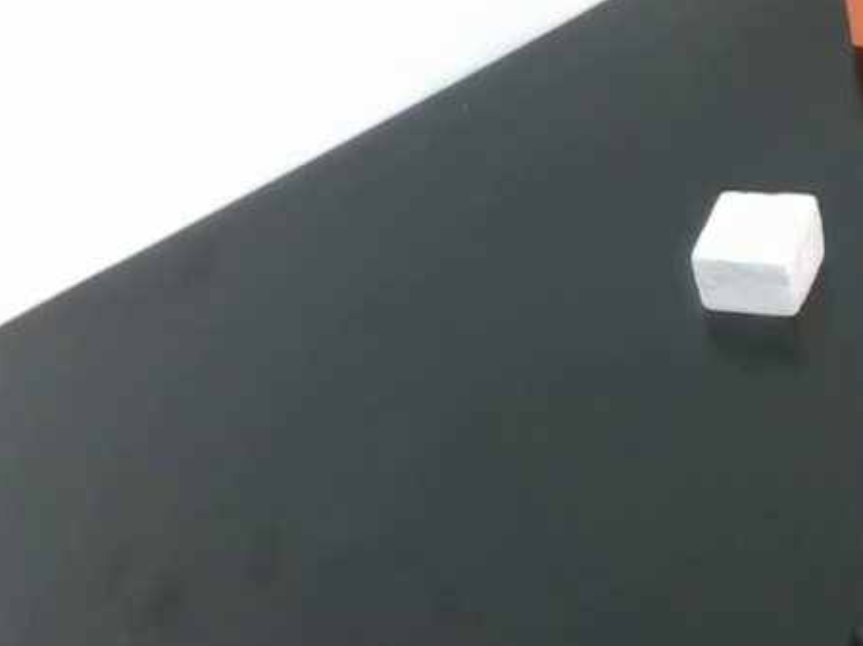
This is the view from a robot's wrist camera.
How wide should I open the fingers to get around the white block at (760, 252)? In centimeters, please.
4.7 cm

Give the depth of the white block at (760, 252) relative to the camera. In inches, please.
15.5 in

